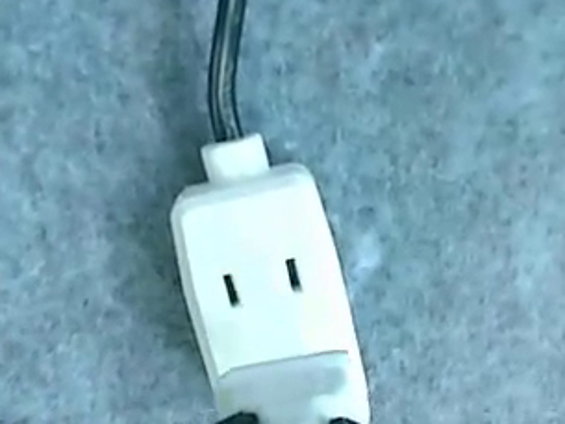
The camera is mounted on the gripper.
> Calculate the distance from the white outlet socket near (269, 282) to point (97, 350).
4.4cm
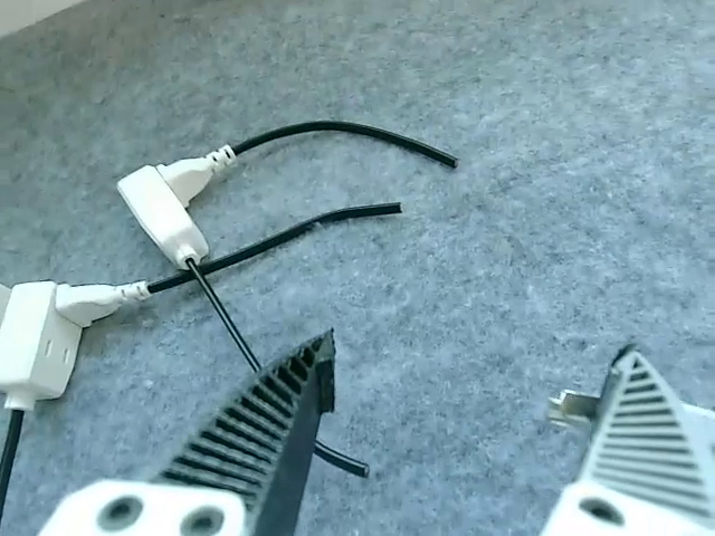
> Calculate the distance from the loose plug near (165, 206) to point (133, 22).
17.8cm
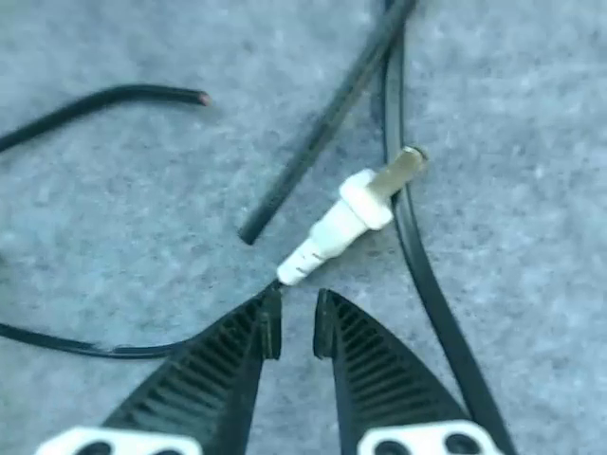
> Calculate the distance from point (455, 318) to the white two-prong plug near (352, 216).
4.3cm
